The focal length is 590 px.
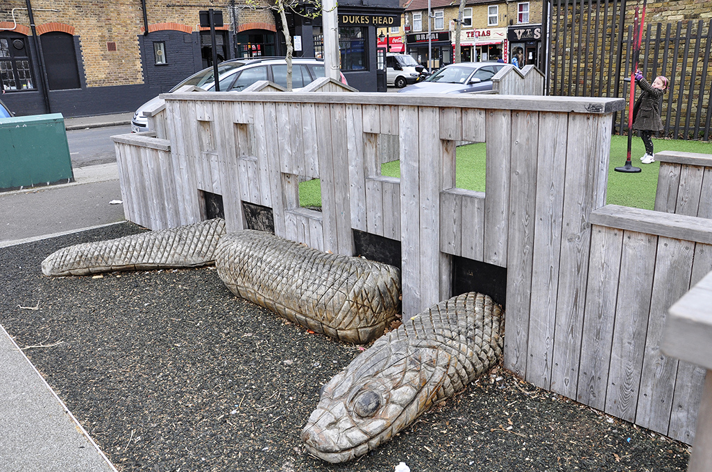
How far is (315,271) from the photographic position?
445 cm

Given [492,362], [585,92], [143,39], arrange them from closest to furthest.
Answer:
[492,362] → [585,92] → [143,39]

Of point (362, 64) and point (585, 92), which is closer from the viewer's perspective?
point (585, 92)

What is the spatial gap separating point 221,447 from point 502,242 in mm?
1996

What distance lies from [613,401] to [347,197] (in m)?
2.36

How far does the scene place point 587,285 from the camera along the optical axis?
3.25 meters

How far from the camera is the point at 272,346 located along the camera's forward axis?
14.0 feet

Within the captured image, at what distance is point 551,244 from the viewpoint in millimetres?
3344

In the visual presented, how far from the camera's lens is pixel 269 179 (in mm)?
5379

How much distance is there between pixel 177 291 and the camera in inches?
208

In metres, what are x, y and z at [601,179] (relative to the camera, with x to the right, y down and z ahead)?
(1.28, -0.29, 3.09)

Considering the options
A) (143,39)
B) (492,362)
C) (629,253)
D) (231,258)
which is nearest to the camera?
(629,253)

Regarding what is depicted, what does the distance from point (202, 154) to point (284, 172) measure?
140 centimetres

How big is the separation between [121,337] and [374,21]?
993 inches

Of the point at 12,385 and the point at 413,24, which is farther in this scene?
the point at 413,24

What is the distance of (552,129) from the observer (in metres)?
3.20

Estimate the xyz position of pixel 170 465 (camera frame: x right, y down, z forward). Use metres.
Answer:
(-0.95, 1.18, 3.04)

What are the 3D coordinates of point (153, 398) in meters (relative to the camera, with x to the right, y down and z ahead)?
(-1.25, 1.00, 3.63)

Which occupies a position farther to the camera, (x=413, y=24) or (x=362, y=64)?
(x=413, y=24)

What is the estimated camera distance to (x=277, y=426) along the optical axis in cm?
333

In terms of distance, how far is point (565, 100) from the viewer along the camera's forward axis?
3107 millimetres

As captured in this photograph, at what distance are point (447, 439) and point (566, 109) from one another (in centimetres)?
185

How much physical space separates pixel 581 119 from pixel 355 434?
198cm
